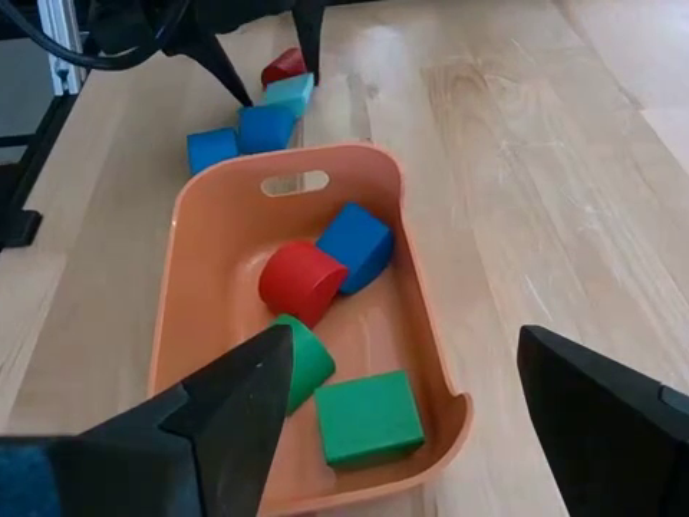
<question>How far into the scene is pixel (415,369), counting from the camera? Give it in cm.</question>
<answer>20.7 centimetres</answer>
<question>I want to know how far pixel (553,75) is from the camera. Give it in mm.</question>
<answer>348 millimetres</answer>
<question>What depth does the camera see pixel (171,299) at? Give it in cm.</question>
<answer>18.1 centimetres</answer>
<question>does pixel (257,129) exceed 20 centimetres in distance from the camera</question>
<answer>yep</answer>
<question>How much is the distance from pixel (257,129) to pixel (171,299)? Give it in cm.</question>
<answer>15.6 centimetres</answer>
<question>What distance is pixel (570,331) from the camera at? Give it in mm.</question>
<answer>218 millimetres</answer>
